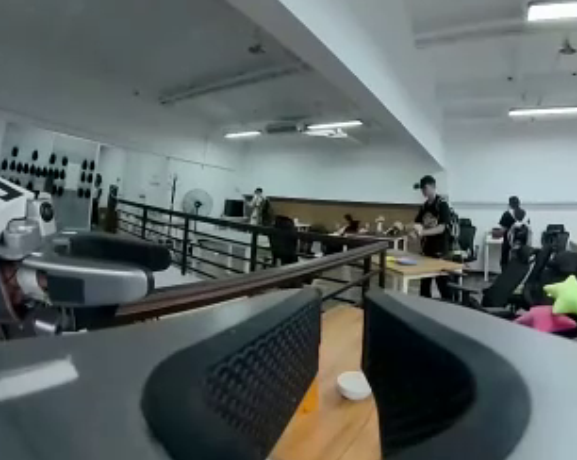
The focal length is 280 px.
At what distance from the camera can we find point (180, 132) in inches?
248.25

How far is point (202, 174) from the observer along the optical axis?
6495 mm

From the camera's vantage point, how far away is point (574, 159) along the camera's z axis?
3.743 meters

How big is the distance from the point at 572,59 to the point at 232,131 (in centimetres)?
687.0

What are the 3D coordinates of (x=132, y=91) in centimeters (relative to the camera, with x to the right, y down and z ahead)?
(-358.5, -285.9, 559.2)

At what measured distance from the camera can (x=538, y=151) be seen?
13.756 feet

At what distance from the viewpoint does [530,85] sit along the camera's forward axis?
10.699 feet

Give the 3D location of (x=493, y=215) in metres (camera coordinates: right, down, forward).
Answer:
(4.173, -0.101, 4.995)

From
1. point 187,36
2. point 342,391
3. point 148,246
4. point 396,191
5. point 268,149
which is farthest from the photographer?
point 268,149

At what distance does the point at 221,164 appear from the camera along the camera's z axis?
657.9 centimetres

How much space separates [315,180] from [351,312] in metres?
5.498

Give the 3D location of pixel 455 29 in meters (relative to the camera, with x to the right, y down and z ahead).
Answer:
(1.976, -2.349, 2.456)

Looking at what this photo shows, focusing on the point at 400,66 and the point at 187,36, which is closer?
the point at 400,66

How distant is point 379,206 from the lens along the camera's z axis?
6.346 meters

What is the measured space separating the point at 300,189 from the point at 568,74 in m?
5.970

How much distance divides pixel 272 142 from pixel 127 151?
3.336 meters

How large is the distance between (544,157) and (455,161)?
187.6 centimetres

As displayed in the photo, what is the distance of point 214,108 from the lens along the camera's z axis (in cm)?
624.9

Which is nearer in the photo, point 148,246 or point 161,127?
point 148,246

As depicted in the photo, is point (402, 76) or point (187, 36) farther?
point (187, 36)

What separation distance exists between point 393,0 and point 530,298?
3.421 m

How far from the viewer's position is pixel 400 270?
8.546ft

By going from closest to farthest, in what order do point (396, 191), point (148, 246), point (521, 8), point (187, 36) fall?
point (148, 246)
point (521, 8)
point (187, 36)
point (396, 191)
